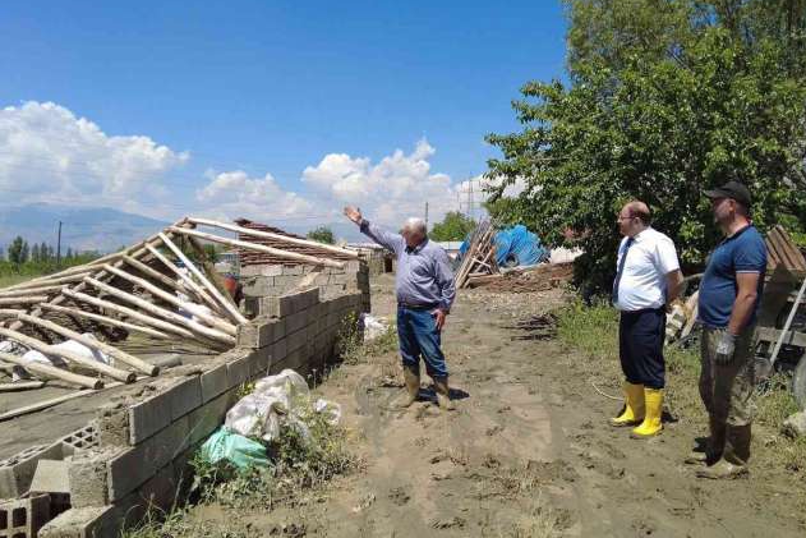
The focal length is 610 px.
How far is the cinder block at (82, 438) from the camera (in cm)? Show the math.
Opposite edges: (62, 445), (98, 433)
Real size ≈ 23.9 cm
Size in the image = sqrt((98 - 62)^2 + (445 - 433)^2) = 38 px
Depth = focal length * real size / size in the image = 610 * 23.9 / 38 = 383.7 cm
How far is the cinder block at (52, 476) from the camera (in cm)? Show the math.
Opposite edges: (30, 485), (70, 485)
Real size ≈ 21.9 cm
Size in the image = 70 - 30 = 40 px
Depth = focal length * real size / size in the image = 610 * 21.9 / 40 = 334.0 cm
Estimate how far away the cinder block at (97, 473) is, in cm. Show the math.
Opposite edges: (100, 447), (100, 506)
Real size ≈ 29.4 cm
Size in the image = 506 - 447 = 59 px
Depth = focal length * real size / size in the image = 610 * 29.4 / 59 = 304.0 cm
